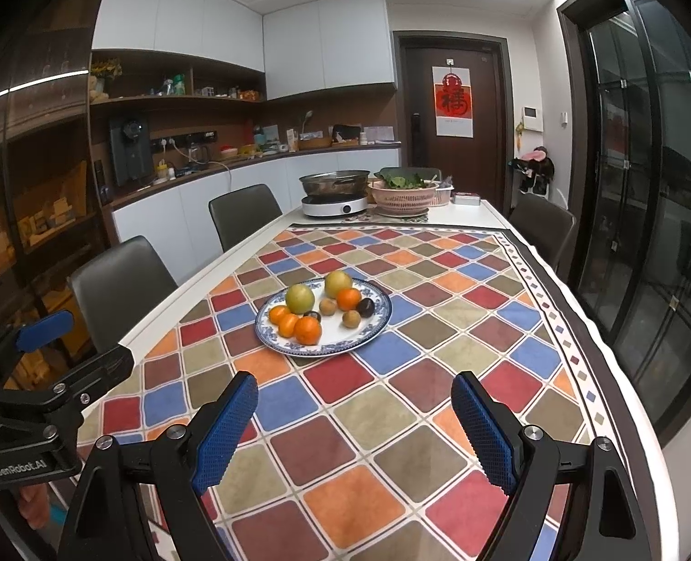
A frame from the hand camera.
Point 293,375 and point 503,395: which one is nearer to the camera? point 503,395
Point 460,214 to point 275,168, how far (centimetres)? 145.4
I want to know how far point 275,168 is from the camera. Use centimetres. 191.6
How far back from the lens is point 460,214 (centimetres)? 96.9
Which is further into the scene, point 234,161 or point 394,446? point 234,161
